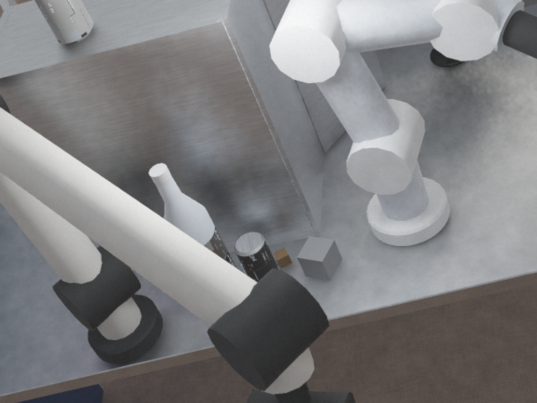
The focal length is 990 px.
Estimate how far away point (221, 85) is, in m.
1.560
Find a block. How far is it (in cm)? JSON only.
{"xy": [283, 258], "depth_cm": 174.1}
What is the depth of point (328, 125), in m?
1.920
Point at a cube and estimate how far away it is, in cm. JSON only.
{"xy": [320, 258], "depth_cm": 167.0}
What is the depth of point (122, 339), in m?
1.711
